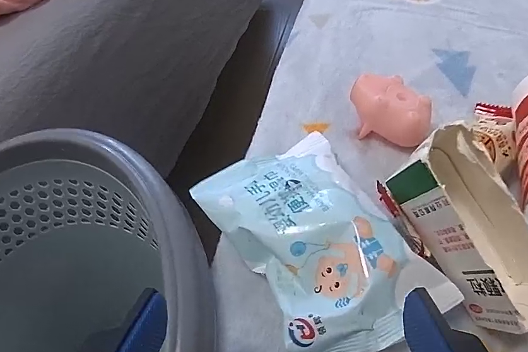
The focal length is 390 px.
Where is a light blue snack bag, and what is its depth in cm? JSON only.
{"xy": [315, 267], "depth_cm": 15.1}
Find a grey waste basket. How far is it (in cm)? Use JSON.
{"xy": [182, 255], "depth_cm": 16.1}
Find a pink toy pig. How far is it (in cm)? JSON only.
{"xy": [390, 106], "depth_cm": 19.3}
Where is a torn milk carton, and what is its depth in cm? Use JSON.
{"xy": [479, 236], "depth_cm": 12.4}
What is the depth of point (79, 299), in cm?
34.4
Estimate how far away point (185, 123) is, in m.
0.55
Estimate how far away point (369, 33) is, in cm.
27.6
